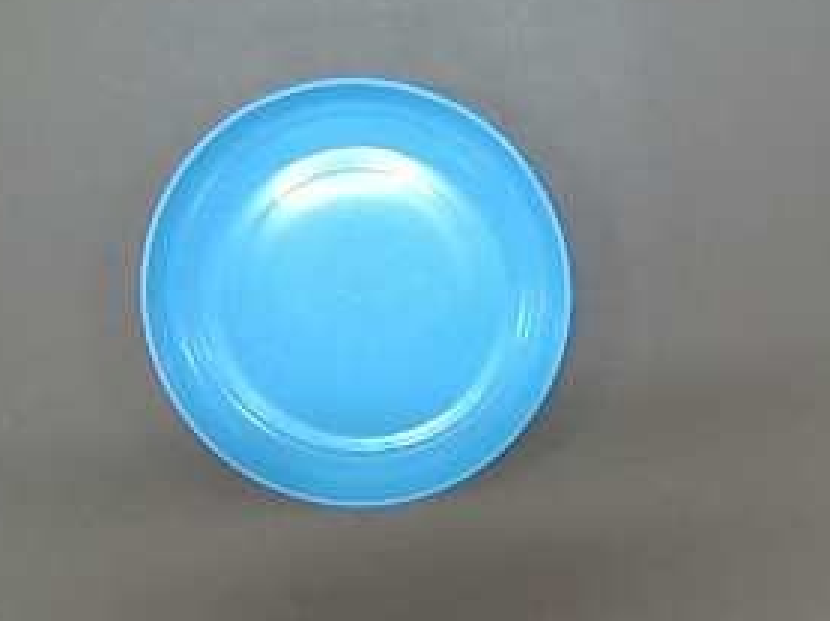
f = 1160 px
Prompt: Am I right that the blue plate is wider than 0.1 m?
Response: Yes

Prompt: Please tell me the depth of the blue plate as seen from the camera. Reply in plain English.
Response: About 0.548 m from the camera.

